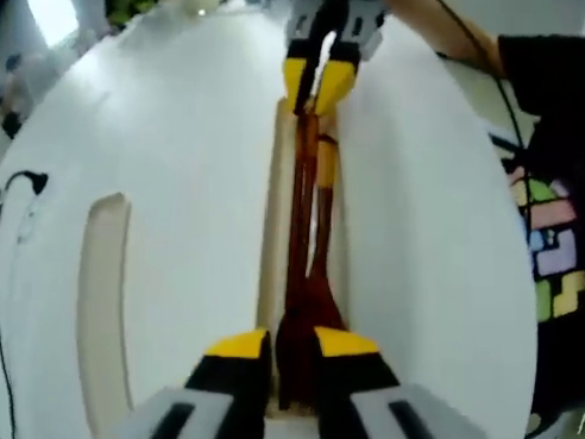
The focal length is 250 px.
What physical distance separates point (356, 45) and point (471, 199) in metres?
0.155

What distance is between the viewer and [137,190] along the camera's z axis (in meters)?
0.198

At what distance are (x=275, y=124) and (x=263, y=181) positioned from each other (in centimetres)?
6.2

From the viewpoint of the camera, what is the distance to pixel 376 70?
260 millimetres

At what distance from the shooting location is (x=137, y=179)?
0.205 m

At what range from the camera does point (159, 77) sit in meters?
0.303

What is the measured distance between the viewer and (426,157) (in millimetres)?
191

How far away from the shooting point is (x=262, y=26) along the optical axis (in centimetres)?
36.3

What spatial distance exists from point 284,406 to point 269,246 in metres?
0.102

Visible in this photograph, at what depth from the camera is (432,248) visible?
0.154 meters

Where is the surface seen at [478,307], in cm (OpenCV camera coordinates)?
(13.1, 6.2, 13.1)

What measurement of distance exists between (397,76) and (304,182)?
0.689ft

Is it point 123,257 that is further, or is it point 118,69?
point 118,69

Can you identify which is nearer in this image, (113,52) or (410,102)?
(410,102)

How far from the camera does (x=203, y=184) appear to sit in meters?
0.193

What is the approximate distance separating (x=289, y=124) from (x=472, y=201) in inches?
6.79

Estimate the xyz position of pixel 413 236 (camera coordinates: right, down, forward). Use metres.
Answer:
(0.085, 0.012, 0.160)

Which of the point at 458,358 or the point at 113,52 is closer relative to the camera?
the point at 458,358

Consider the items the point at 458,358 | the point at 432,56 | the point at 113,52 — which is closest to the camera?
the point at 458,358

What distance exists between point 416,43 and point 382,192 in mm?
350

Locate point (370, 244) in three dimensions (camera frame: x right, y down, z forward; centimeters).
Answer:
(5.2, 1.7, 16.0)

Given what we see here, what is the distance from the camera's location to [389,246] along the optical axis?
158mm

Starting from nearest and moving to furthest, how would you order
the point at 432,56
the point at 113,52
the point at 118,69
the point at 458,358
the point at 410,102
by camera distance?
the point at 458,358 < the point at 410,102 < the point at 432,56 < the point at 118,69 < the point at 113,52
